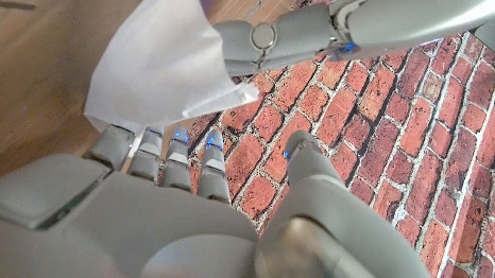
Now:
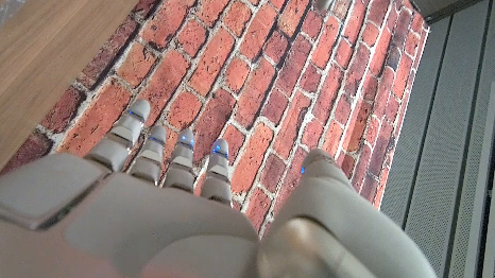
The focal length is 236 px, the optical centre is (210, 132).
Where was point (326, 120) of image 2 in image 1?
[424, 219]
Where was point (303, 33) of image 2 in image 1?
[387, 117]
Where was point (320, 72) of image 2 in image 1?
[411, 161]
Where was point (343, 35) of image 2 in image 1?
[438, 119]
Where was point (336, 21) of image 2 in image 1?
[427, 104]
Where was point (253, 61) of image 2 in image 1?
[331, 146]
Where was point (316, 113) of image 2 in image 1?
[409, 208]
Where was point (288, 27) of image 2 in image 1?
[370, 110]
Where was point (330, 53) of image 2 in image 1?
[423, 139]
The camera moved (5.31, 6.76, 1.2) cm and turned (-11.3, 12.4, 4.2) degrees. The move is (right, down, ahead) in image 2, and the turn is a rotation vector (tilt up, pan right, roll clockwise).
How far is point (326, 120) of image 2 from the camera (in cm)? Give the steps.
Match in image 1: (424, 219)
Lens distortion: small, but non-square pixels can throw off triangulation
Depth by eye ≈ 68.8 cm
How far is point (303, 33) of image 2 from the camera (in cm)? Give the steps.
Match in image 1: (387, 117)
Lens distortion: small, but non-square pixels can throw off triangulation
Depth by eye ≈ 70.0 cm
